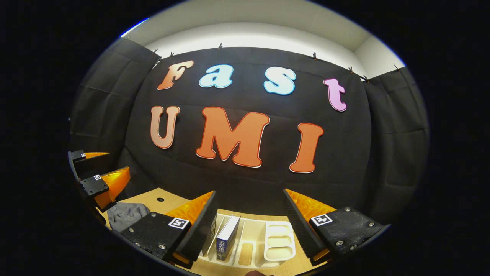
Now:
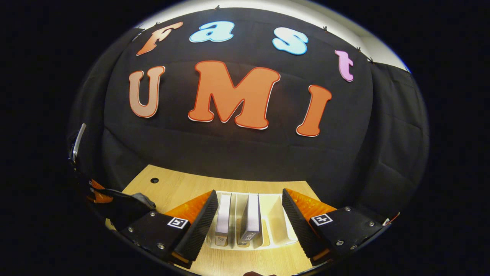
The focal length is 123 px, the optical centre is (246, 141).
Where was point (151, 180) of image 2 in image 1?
[157, 198]
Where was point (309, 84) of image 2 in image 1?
[298, 123]
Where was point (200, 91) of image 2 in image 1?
[205, 133]
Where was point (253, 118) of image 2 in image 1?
[248, 158]
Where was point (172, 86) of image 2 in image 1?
[185, 125]
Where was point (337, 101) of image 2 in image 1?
[331, 134]
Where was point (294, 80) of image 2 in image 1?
[284, 120]
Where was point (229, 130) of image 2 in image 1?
[228, 167]
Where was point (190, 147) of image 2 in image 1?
[195, 178]
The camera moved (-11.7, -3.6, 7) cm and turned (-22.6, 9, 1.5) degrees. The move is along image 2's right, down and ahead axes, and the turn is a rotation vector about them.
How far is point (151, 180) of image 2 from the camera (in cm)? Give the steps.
In image 1: (157, 198)
Lens distortion: too large to triangulate
Estimated depth ≈ 53.7 cm
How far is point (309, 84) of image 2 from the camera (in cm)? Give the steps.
In image 1: (298, 123)
Lens distortion: too large to triangulate
Estimated depth ≈ 45.4 cm
